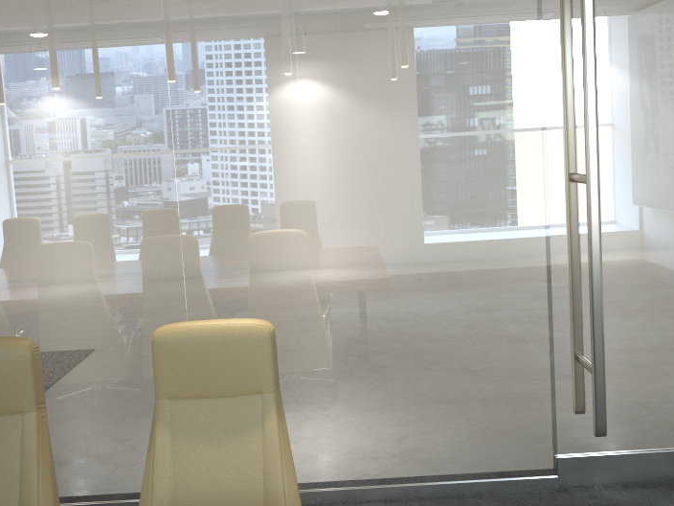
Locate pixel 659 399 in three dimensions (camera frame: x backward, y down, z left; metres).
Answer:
(-4.76, 0.81, -1.79)

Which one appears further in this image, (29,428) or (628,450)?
(628,450)

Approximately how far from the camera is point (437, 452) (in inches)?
187

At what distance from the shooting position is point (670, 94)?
14.9ft

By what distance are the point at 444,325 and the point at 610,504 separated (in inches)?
50.7

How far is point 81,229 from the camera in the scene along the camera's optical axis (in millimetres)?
4599

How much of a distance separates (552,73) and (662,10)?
659 millimetres

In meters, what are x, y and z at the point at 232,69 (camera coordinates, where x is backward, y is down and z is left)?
(-4.49, -0.98, 0.56)

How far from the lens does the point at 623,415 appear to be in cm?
477

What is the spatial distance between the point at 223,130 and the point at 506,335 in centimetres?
190

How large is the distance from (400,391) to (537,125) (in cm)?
163

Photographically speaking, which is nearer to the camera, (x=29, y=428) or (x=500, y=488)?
(x=29, y=428)

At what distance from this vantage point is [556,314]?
15.4 ft

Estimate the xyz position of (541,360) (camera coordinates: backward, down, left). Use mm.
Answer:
(-4694, 592, -1125)

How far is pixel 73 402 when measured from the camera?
4.72 m

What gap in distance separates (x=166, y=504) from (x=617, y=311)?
284cm

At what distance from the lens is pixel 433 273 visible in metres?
4.63

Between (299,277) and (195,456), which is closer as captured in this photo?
(195,456)

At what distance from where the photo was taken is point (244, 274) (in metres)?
4.63

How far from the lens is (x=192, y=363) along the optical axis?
9.64 ft

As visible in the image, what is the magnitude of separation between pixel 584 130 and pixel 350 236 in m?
1.34
